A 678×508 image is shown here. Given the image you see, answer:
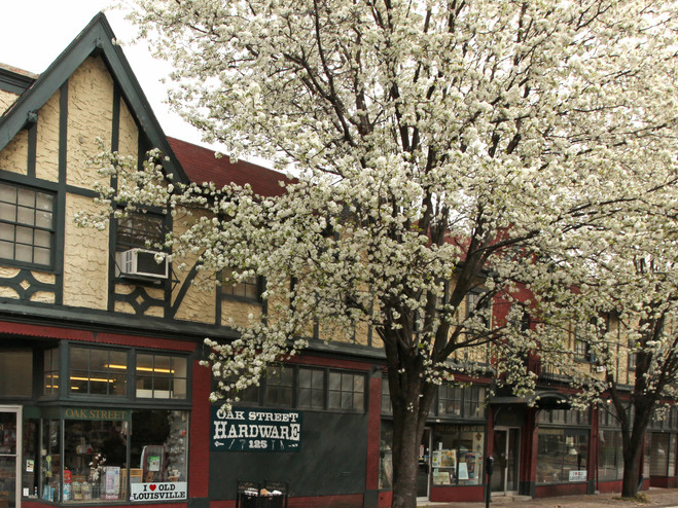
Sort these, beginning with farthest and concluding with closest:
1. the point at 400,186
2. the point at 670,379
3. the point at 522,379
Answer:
1. the point at 670,379
2. the point at 522,379
3. the point at 400,186

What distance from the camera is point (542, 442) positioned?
27.4m

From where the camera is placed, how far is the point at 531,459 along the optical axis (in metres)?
26.9

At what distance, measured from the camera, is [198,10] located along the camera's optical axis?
14.6m

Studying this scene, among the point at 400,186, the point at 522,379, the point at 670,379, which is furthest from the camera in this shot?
the point at 670,379

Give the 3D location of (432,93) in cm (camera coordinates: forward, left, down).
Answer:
(1475, -174, -303)

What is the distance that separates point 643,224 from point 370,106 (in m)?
5.84

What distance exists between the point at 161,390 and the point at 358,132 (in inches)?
266

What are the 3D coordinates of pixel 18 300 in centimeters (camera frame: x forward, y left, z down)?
(1367, 586, 86)

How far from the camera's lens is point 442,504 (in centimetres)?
2290

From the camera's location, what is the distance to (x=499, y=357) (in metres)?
19.7

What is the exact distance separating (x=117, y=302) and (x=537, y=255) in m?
8.50

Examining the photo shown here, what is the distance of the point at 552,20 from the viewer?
13.6 meters

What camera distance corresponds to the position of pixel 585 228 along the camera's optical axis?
50.3 feet

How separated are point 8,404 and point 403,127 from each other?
31.4 ft

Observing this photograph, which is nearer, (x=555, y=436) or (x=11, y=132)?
(x=11, y=132)

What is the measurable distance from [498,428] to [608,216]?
43.0 feet

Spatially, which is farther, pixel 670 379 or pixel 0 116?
pixel 670 379

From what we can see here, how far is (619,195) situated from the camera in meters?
14.8

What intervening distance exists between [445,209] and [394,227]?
4.37 ft

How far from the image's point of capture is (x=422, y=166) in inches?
584

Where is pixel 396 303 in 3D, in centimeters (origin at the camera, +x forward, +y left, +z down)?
(1613, -117, 103)
